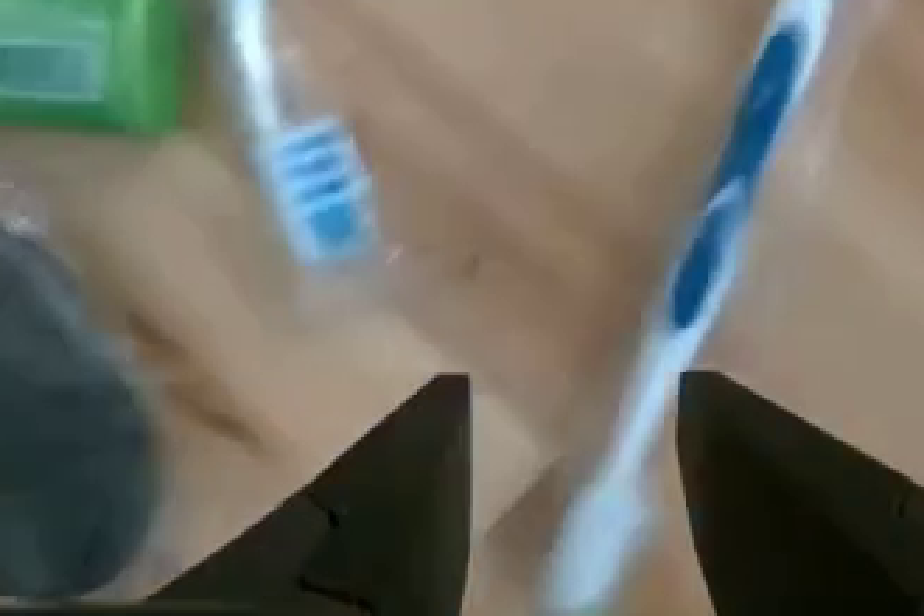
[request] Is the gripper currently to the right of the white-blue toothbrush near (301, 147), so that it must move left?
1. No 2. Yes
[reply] 2.
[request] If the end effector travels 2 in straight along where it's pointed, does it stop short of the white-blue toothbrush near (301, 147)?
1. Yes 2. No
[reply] 1.
